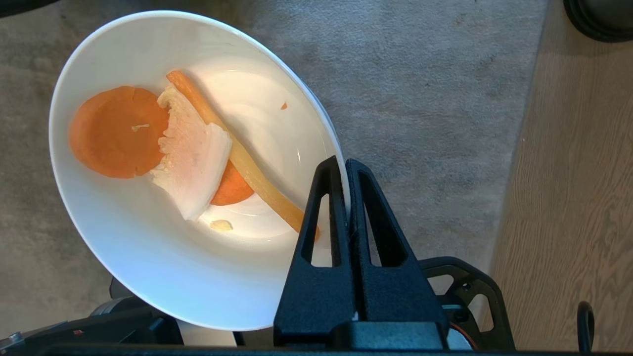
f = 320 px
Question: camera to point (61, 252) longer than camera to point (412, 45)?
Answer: yes

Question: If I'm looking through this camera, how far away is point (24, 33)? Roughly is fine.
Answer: Roughly 779 millimeters from the viewpoint.

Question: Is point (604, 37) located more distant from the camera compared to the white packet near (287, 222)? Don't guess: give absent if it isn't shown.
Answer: absent

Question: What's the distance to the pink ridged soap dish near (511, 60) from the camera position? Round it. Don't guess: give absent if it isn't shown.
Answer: absent

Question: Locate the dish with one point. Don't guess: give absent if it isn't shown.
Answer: (149, 267)

